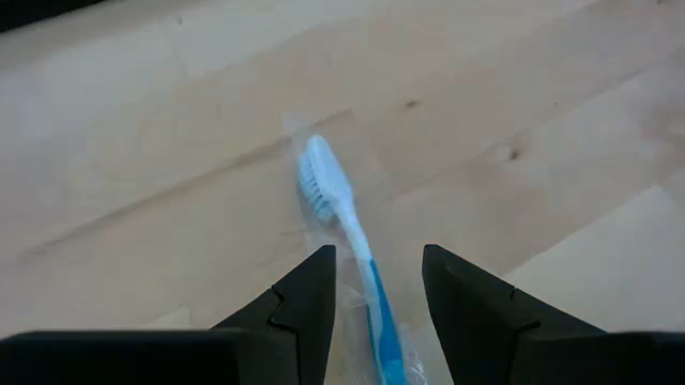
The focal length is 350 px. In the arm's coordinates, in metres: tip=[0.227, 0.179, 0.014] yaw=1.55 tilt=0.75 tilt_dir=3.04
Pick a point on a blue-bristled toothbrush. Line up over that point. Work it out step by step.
Blue-bristled toothbrush: pixel (326, 190)
Going straight down, the gripper lands at: (371, 264)
Offset right in the image: about -0.017 m
Offset up in the image: about 0.027 m
Image right, in the arm's axes = (cos(yaw), sin(yaw)) = (cos(1.55), sin(1.55)) = (0.021, 1.000)
Image up, in the arm's axes = (-sin(yaw), cos(yaw)) = (-1.000, 0.021)
Move = offset right * image right + offset up * image up = -0.017 * (0.021, 1.000) + 0.027 * (-1.000, 0.021) = (-0.027, -0.016) m
Goal = tip + move = (0.227, 0.179) + (-0.027, -0.016) = (0.200, 0.163) m
Length of the move = sqrt((-0.027)^2 + (-0.016)^2) = 0.031 m
Already lined up (within 0.02 m)? 0.031 >= 0.02, so no
